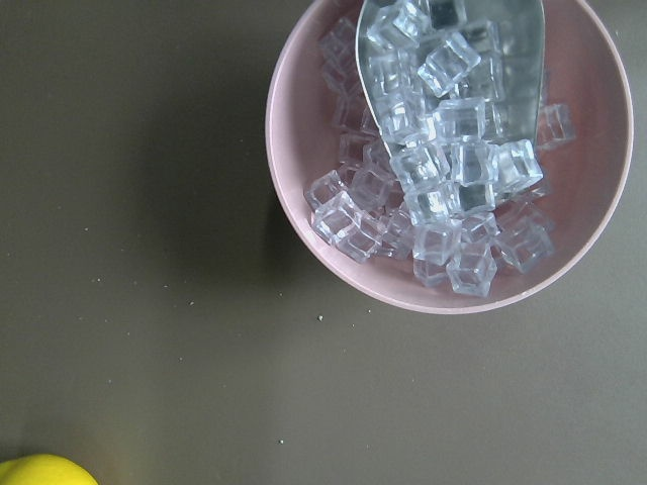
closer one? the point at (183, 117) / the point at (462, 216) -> point at (462, 216)
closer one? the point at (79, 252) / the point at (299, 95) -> point at (299, 95)
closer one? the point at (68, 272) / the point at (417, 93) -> point at (417, 93)
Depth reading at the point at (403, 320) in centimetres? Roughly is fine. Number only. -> 36
